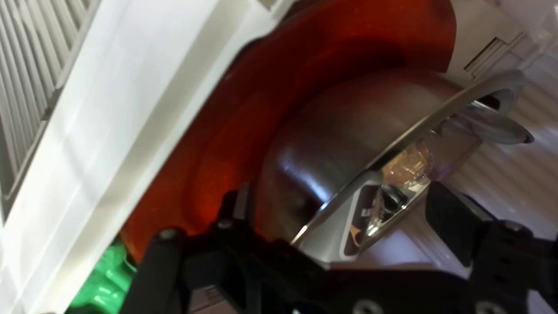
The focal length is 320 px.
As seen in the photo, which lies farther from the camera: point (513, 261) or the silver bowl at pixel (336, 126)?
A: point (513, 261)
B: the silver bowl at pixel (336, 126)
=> B
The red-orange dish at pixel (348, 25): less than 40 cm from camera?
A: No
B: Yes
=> B
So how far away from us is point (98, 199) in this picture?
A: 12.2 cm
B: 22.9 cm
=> A
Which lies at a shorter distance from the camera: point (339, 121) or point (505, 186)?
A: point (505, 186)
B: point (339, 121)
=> B
